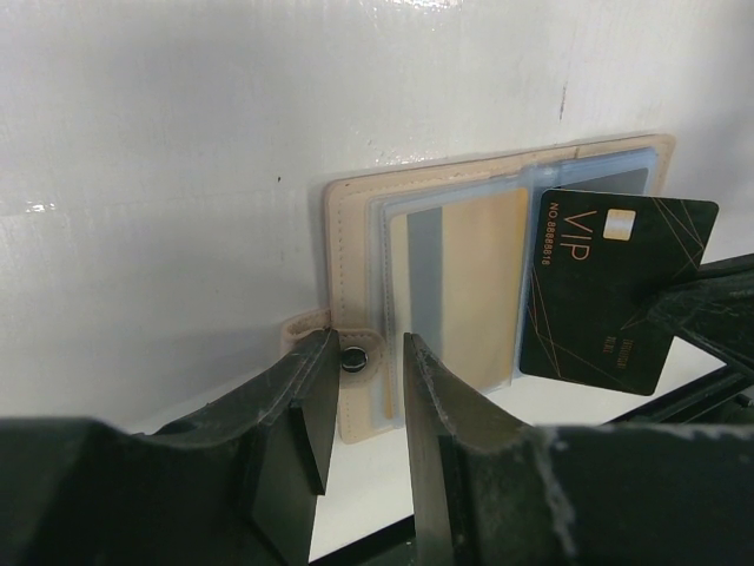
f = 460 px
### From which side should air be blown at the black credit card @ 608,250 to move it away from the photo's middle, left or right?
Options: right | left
left

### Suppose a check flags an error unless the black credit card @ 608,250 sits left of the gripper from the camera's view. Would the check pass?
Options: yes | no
no

